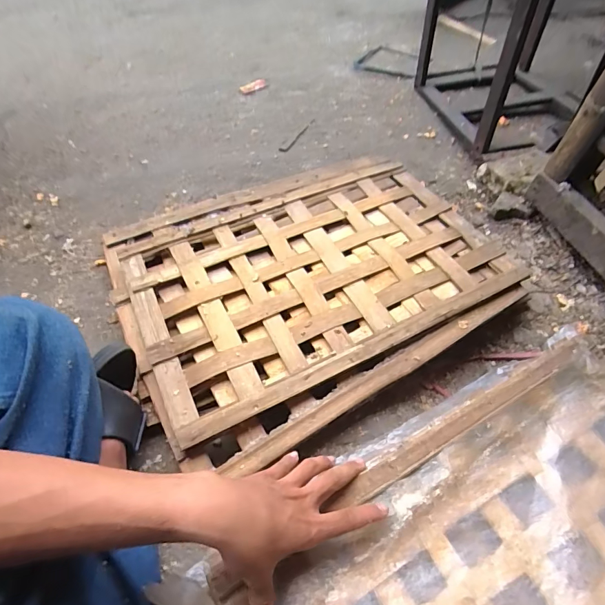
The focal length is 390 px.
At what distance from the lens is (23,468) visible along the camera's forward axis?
272mm

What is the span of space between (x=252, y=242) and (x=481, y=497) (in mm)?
453

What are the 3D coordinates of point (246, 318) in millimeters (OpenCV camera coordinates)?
(-77, 22, 535)

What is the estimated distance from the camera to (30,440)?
1.034 feet

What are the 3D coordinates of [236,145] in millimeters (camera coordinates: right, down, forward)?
(-152, -361, 895)

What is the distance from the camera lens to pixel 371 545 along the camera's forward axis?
372mm

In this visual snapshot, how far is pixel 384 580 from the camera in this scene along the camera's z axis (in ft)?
1.176

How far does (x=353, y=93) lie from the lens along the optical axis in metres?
1.047

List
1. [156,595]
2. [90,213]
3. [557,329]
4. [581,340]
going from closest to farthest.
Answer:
[156,595], [581,340], [557,329], [90,213]

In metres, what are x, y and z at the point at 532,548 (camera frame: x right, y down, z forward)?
(0.222, 0.238, 0.378)

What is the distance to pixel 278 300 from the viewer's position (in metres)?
0.555

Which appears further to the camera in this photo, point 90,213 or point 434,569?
point 90,213

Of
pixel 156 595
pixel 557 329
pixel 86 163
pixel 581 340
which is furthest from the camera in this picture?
pixel 86 163

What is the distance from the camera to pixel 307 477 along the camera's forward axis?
38.3cm

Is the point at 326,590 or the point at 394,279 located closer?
the point at 326,590

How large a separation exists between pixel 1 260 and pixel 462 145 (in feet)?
3.120

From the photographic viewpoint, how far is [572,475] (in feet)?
1.354

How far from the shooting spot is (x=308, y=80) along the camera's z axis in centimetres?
106.1

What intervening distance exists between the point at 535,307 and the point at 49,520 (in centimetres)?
67.7

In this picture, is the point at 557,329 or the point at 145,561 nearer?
the point at 145,561

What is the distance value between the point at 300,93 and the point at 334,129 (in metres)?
0.172

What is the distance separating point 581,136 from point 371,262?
0.389m

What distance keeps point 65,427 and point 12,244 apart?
50.6 centimetres
